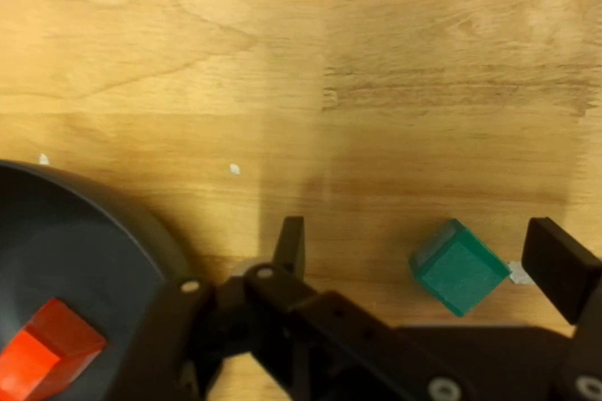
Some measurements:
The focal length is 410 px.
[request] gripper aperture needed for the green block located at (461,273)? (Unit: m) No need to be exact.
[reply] 0.04m
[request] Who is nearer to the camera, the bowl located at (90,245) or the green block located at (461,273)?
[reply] The green block is closer.
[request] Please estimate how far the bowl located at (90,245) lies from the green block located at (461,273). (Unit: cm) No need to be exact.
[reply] 20cm or so.
